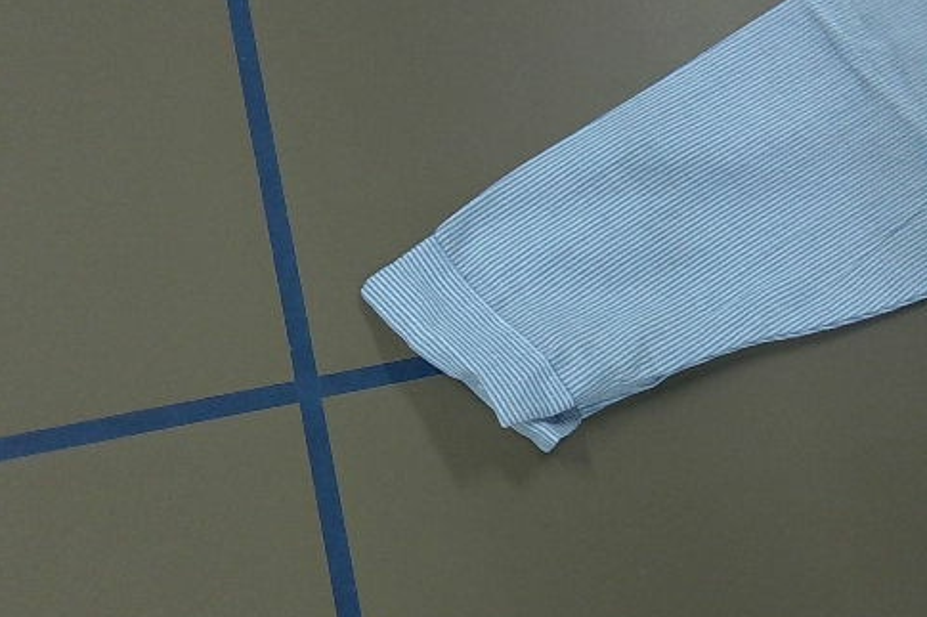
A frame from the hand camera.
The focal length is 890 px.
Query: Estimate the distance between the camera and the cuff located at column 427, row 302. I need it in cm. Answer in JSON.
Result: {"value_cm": 40.6}
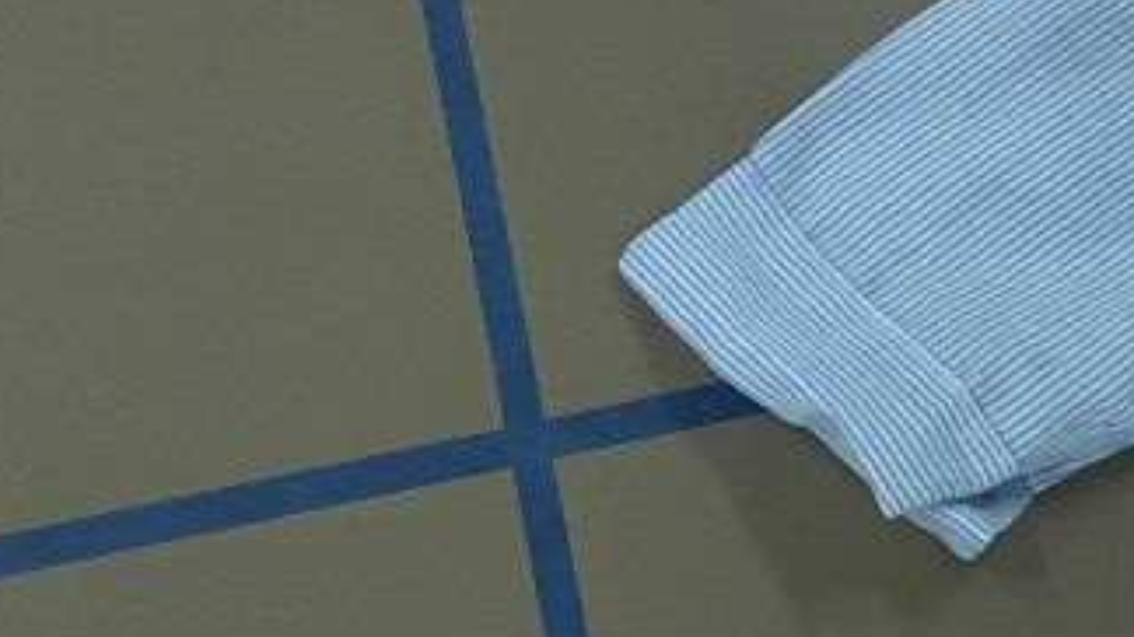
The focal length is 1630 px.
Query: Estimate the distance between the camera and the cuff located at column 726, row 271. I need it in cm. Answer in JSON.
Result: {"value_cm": 40.5}
